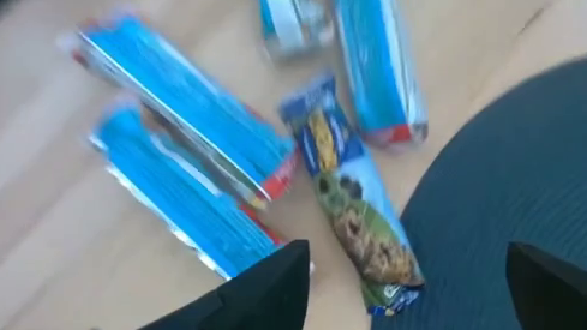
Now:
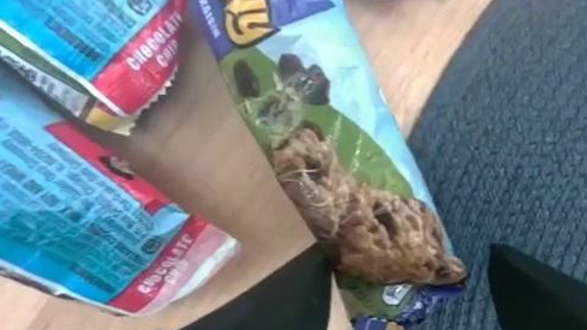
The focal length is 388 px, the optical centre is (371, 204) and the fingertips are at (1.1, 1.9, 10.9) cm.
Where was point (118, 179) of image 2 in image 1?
[264, 229]
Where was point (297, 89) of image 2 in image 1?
[347, 191]
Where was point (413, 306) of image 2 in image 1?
[399, 299]
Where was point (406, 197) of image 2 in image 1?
[396, 242]
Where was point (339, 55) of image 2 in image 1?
[367, 176]
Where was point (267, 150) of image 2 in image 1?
[330, 219]
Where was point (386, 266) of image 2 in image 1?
[385, 274]
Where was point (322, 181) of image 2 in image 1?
[356, 233]
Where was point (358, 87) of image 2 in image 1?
[376, 190]
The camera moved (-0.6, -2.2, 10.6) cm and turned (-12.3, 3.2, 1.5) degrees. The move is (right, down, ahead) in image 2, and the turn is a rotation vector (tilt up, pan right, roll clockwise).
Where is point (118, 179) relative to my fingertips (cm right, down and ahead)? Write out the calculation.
In image 1: (264, 229)
Lens distortion: small
Without the rotation = (264, 229) rotated by (12.3, -3.2, -1.5) degrees = (239, 148)
Parallax in x = 239 − 118 = 121 px
Pixels from centre = 239 − 371 = -132 px
Depth = (focal length × move right − pixels from centre × move ahead) / parallax = (388 × (-0.6) − (-132) × 10.6) / 121 = (-232.8 − (-1399.2)) / 121 = 1166.4 / 121 = 9.6 cm
Right of the camera = (x − centre x) × depth / focal length = (118 − 371) × 9.6 / 388 = -6.3 cm
Down from the camera = (y − centre y) × depth / focal length = (179 − 204) × 9.6 / 388 = -0.6 cm
From the fingertips = (right, down, depth) − fingertips = (-6.3, -0.6, 9.6) − (1.1, 1.9, 10.9) = (-7.4, -2.5, -1.3) cm
Would closing now pinch that exact spot? no
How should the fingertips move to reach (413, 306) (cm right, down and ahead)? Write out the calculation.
In image 1: (399, 299)
Lens distortion: small
Without the rotation = (399, 299) rotated by (12.3, -3.2, -1.5) degrees = (378, 213)
Parallax in y = 213 − 306 = -93 px
Pixels from centre = 213 − 204 = 9 px
Depth = (focal length × move down − pixels from centre × move ahead) / parallax = (388 × (-2.2) − 9 × 10.6) / (-93) = (-853.6 − 95.4) / (-93) = -949 / (-93) = 10.2 cm
Right of the camera = (x − centre x) × depth / focal length = (413 − 371) × 10.2 / 388 = 1.1 cm
Down from the camera = (y − centre y) × depth / focal length = (306 − 204) × 10.2 / 388 = 2.7 cm
From the fingertips = (right, down, depth) − fingertips = (1.1, 2.7, 10.2) − (1.1, 1.9, 10.9) = (0.0, 0.8, -0.7) cm
Would closing now pinch that exact spot? yes
